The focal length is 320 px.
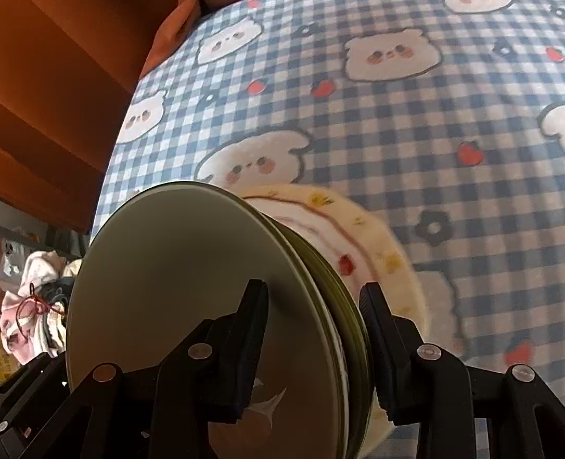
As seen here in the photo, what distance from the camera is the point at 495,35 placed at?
0.239 metres

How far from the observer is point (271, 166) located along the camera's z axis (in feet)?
0.940

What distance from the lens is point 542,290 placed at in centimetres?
17.0

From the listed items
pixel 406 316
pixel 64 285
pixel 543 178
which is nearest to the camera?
pixel 406 316

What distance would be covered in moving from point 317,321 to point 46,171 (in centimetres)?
93.7

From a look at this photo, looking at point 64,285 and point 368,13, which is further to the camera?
point 64,285

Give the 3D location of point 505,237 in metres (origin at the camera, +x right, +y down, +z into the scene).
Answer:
(0.162, 0.008, 0.193)

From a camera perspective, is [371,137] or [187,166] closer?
[371,137]

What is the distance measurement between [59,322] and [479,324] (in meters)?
0.907

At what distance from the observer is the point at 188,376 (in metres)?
0.072

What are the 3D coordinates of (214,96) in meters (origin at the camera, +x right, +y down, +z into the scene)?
(-0.084, -0.156, 0.351)

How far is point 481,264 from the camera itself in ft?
0.642

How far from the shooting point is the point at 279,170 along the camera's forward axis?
0.282 m

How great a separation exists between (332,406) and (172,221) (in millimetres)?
85

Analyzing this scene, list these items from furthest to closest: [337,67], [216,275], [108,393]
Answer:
[337,67] > [216,275] > [108,393]

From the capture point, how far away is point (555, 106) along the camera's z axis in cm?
19.6

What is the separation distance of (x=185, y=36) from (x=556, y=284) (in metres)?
0.559

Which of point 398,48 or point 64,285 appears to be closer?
point 398,48

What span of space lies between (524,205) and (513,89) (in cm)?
11.8

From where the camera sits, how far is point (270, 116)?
30.7 centimetres

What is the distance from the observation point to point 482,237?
20.0 cm

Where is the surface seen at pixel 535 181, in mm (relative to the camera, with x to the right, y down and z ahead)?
(198, -35, 192)

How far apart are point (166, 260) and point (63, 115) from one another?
0.650 m
